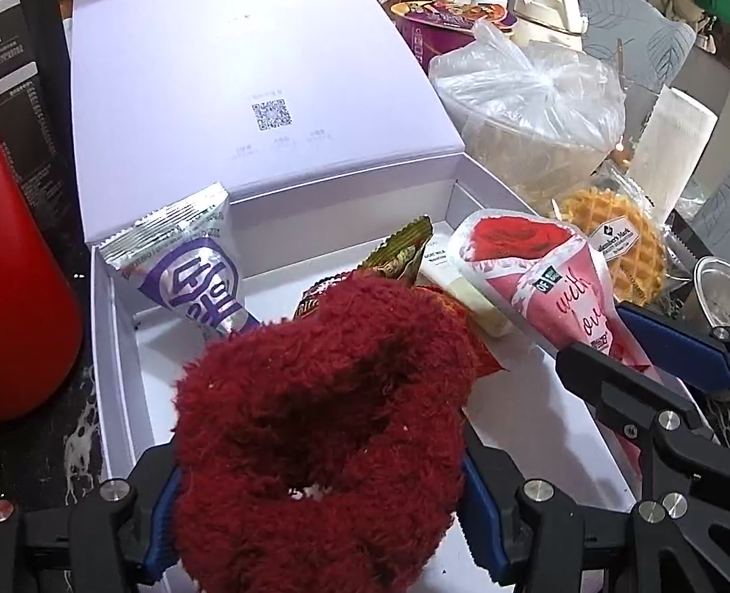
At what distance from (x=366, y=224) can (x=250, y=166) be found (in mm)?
79

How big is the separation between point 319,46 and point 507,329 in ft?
0.666

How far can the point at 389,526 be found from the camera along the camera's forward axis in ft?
0.234

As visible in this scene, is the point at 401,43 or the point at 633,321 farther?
the point at 401,43

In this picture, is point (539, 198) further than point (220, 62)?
Yes

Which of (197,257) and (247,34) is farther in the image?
(247,34)

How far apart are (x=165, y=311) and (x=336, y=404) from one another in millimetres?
164

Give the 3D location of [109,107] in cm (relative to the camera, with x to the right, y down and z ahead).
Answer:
(-13.9, -10.7, 18.2)

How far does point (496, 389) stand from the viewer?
199mm

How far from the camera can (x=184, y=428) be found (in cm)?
7.6

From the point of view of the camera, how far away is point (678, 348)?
0.388ft

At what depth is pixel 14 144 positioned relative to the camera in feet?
0.548

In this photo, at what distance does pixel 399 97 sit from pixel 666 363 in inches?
8.05

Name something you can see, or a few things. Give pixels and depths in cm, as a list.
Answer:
- fluffy dark red sock roll (324, 451): 8.4 cm
- purple-and-silver snack packet (188, 281): 15.7 cm
- box lid (250, 64): 21.2 cm
- open white gift box (548, 437): 18.4 cm

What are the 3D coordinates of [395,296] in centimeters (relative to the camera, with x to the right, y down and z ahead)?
(0.8, 0.0, 10.2)

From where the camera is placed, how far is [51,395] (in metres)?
0.169

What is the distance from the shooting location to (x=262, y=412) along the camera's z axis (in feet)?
0.249

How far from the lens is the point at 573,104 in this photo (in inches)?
9.06
